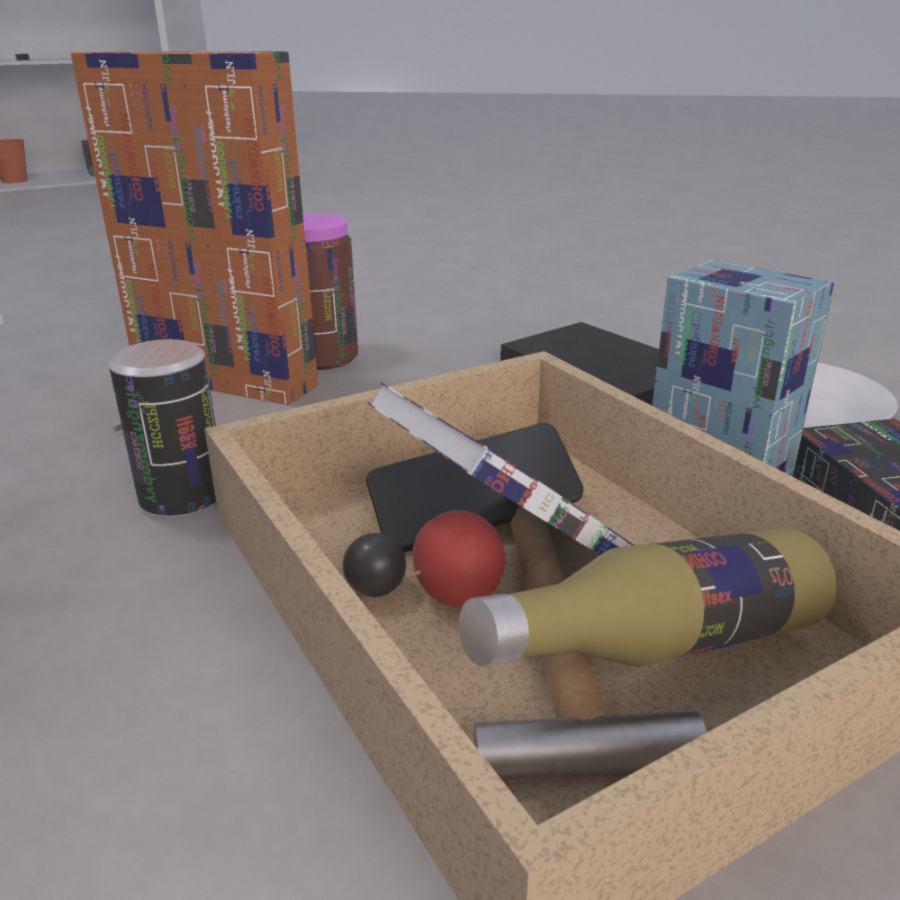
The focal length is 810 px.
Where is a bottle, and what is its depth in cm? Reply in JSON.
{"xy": [661, 601], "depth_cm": 38.6}
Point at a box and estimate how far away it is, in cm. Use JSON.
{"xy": [742, 355], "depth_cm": 57.7}
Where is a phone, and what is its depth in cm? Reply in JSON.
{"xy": [454, 489], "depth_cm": 58.4}
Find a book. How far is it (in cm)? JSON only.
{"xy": [497, 472], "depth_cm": 40.4}
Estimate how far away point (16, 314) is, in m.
1.06
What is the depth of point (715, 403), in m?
0.60
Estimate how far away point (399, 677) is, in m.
0.35
